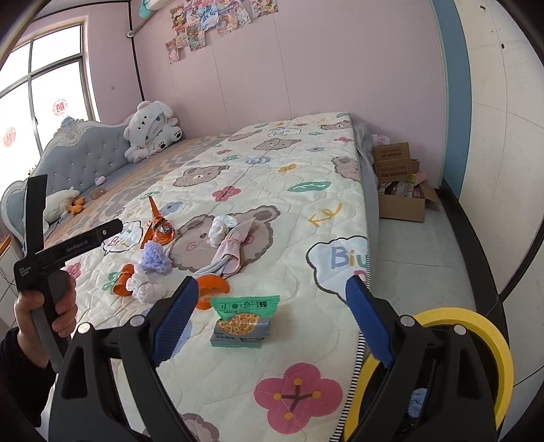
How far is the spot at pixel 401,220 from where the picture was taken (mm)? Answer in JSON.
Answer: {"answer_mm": 1187}
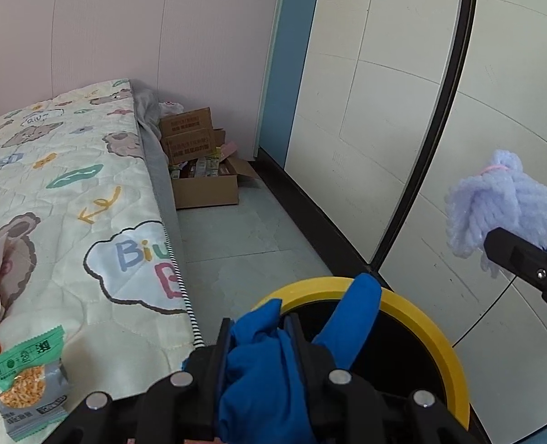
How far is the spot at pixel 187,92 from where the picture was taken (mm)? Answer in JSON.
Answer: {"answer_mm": 1383}
